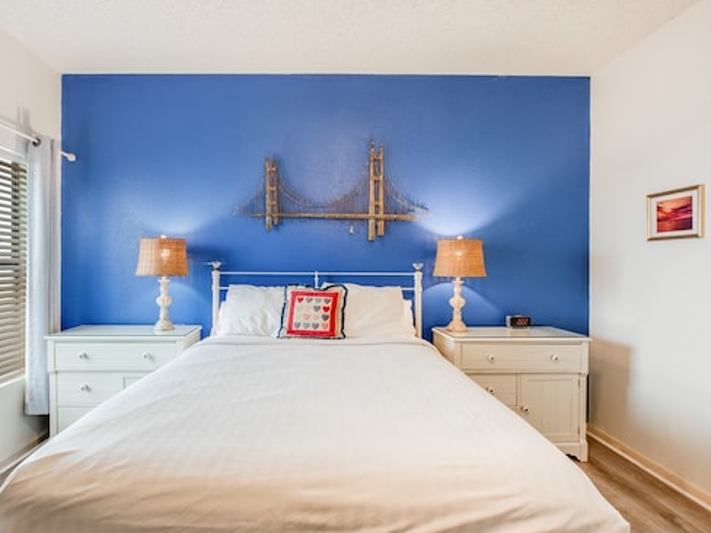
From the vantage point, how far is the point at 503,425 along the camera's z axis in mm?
1314

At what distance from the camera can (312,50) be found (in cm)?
265

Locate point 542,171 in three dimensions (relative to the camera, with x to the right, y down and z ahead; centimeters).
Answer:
(131, -68, 318)

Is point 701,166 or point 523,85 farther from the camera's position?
point 523,85

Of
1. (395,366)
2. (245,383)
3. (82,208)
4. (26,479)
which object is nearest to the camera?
(26,479)

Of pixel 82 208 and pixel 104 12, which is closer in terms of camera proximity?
pixel 104 12

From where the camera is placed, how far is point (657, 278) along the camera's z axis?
2616mm

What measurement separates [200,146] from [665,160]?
2852 mm

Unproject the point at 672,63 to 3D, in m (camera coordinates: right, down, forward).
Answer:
(1.72, -1.11, 2.52)

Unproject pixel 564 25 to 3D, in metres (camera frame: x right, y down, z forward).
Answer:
(1.15, -1.34, 2.50)

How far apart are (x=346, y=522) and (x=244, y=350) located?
4.36 feet

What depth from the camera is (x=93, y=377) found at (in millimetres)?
2454

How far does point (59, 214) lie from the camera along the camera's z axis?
2808 millimetres

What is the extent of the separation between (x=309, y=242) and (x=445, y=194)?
1.02 m

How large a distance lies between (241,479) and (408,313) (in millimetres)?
1937

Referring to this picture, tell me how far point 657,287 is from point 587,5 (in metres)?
1.58

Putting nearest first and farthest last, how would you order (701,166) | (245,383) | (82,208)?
(245,383) → (701,166) → (82,208)

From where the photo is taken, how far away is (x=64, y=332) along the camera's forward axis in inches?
99.5

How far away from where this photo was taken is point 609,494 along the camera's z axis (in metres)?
2.35

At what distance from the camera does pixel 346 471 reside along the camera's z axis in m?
1.04

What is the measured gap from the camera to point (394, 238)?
10.0 ft

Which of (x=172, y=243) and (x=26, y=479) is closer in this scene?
(x=26, y=479)

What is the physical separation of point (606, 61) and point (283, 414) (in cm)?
311
